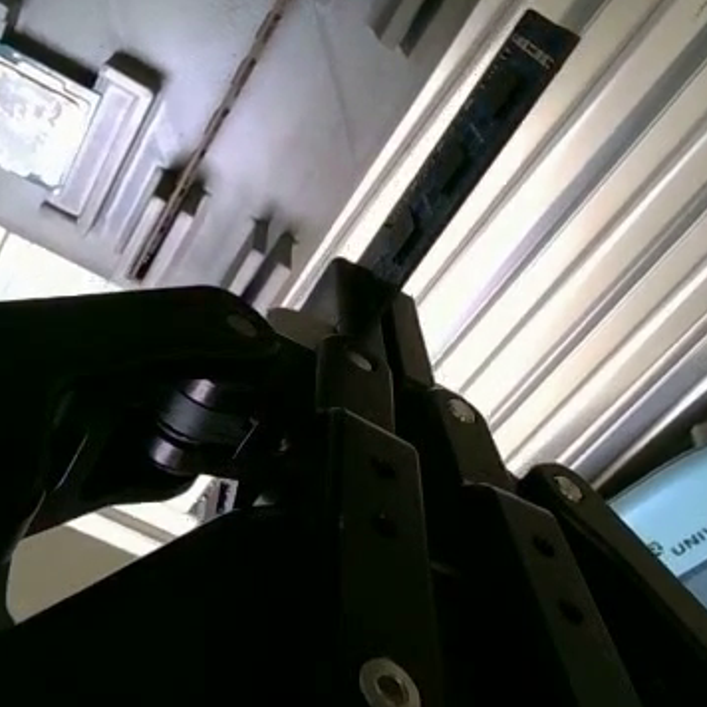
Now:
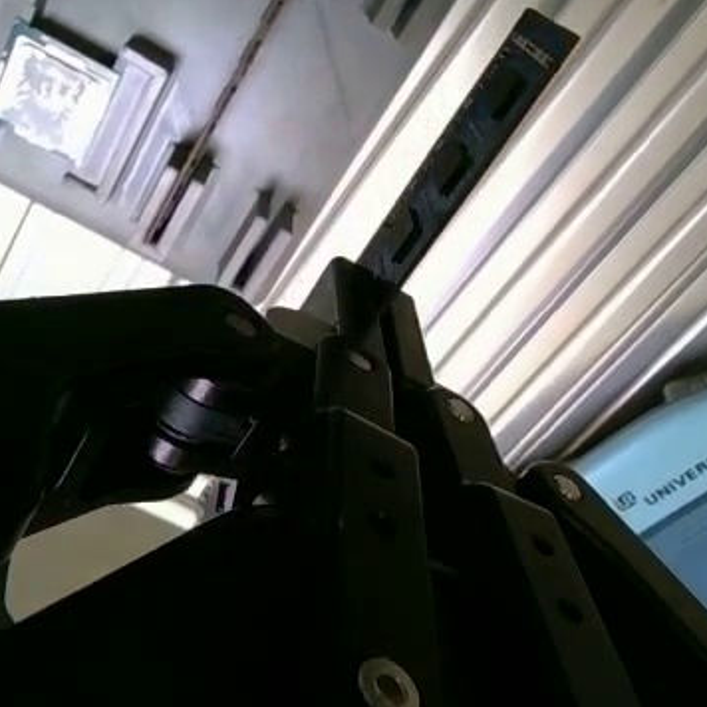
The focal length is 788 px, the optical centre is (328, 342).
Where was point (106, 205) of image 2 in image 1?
[87, 236]
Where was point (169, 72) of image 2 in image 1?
[155, 93]
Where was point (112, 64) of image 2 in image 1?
[91, 84]
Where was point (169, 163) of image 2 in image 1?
[156, 192]
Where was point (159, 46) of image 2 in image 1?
[144, 64]
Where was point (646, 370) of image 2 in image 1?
[674, 405]
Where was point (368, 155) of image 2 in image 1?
[374, 181]
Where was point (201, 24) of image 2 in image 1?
[190, 40]
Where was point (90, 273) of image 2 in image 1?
hidden
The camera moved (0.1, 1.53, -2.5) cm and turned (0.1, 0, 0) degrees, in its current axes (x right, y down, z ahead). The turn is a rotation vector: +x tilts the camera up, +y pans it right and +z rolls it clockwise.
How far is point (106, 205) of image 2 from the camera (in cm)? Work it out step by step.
Same point in image 1: (87, 236)
Lens distortion: small
Without the rotation = (87, 236) rotated by (-0.1, 0, 0) degrees = (87, 237)
Disparity in y = 237 - 205 = 32 px
Pixels from centre = 237 - 342 = -105 px
Depth = (focal length * move down - pixels from centre * move ahead) / disparity = (788 * 1.53 - (-105) * (-2.5)) / 32 = (1205.64 - 262.5) / 32 = 943.14 / 32 = 29.5 cm
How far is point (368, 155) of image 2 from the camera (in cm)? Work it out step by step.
Same point in image 1: (374, 181)
Lens distortion: small
Without the rotation = (374, 181) rotated by (-0.1, 0, 0) degrees = (374, 182)
Disparity in y = 182 - 155 = 27 px
Pixels from centre = 182 - 342 = -160 px
Depth = (focal length * move down - pixels from centre * move ahead) / disparity = (788 * 1.53 - (-160) * (-2.5)) / 27 = (1205.64 - 400) / 27 = 805.64 / 27 = 29.8 cm
